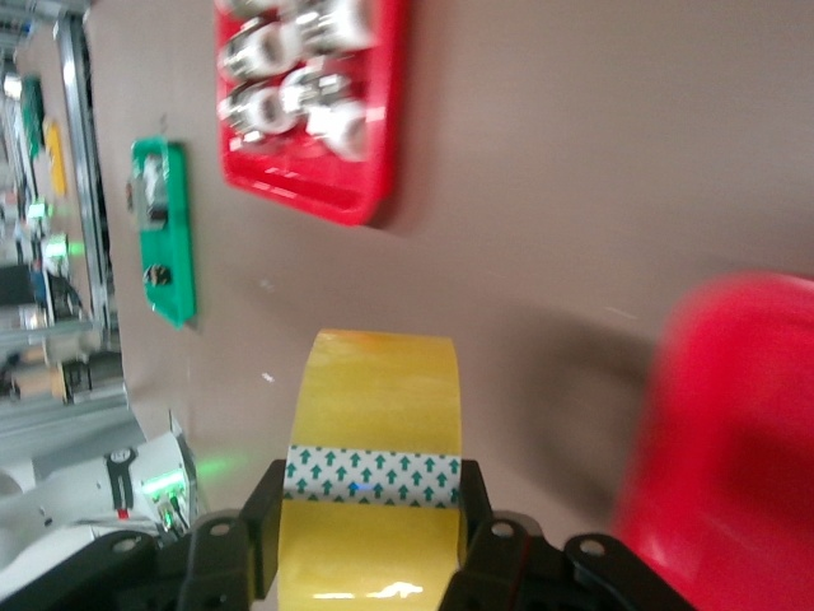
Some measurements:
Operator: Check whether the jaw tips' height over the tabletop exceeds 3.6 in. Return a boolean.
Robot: true
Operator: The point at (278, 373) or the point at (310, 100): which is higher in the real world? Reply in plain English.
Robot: Of the point at (278, 373) and the point at (310, 100), the point at (310, 100) is higher.
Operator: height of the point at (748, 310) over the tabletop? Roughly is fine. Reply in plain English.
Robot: Relative to the tabletop, the height of the point at (748, 310) is 1 in.
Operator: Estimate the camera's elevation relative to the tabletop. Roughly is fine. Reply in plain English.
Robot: The camera is 10 in above the tabletop.
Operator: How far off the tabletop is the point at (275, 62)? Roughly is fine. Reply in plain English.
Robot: Relative to the tabletop, the height of the point at (275, 62) is 1 in.
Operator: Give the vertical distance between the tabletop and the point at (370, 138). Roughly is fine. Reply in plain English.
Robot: Measured up from the tabletop, the point at (370, 138) is at 1 in.
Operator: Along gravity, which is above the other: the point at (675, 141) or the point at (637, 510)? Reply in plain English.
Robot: Of the point at (675, 141) and the point at (637, 510), the point at (637, 510) is higher.
